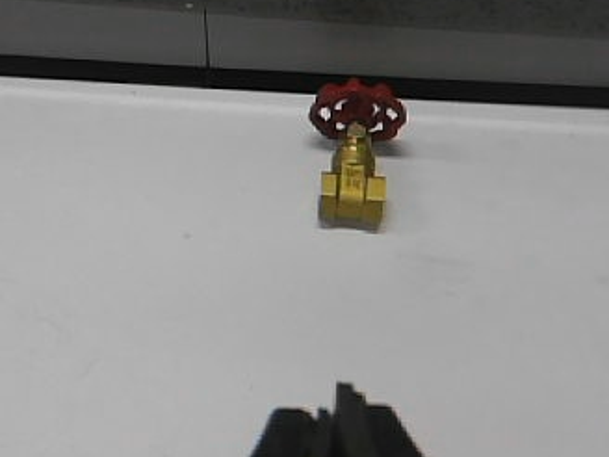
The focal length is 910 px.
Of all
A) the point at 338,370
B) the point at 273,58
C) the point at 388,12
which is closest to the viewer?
the point at 338,370

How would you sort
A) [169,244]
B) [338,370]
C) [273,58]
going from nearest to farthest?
[338,370] → [169,244] → [273,58]

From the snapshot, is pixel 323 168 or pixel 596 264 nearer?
pixel 596 264

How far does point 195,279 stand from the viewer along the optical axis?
45.1cm

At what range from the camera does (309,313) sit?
440 millimetres

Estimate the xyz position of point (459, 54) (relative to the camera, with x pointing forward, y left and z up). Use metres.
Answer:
(0.517, -0.088, 0.098)

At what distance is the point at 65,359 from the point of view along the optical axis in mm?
416

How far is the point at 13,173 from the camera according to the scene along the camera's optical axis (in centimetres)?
49.3

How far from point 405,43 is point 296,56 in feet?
0.210

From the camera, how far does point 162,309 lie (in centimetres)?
43.8

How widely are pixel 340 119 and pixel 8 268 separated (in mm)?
190

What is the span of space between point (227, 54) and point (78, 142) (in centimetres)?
9.9

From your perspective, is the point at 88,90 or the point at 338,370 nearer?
the point at 338,370

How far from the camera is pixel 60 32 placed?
1.735ft

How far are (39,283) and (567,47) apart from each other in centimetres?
31.1

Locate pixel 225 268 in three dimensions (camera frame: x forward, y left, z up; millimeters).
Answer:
(457, 40, -20)

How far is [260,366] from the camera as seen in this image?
0.418 metres

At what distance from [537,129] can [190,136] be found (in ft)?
0.668

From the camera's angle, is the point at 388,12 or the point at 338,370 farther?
the point at 388,12

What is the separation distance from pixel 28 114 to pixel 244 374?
8.42 inches

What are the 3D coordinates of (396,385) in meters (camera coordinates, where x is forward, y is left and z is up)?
(0.414, -0.042, -0.072)

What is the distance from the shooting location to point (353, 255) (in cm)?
46.7

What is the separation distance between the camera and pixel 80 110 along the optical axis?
1.736 ft
